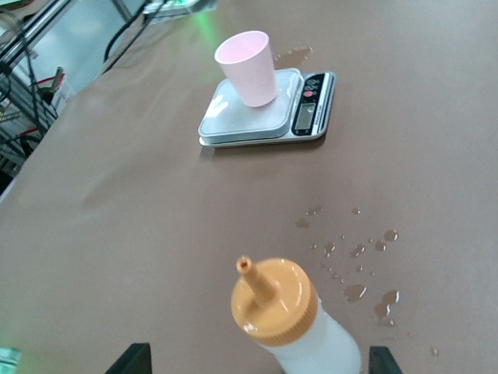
### Does the bottle at (278, 310) have to move farther from or closer to the camera to get to the pink cup at (243, 56)?
farther

### The bottle at (278, 310) stays put; to reach it, must the small kitchen scale at (297, 116) move farther from the camera or closer to it?
closer

### Is a gripper opening of 5 centimeters too small to fit around the pink cup at (243, 56)? (yes/no)
yes

### Does the pink cup at (243, 56) need to move down or up in the image so that it reaches the bottle at (278, 310)?
down

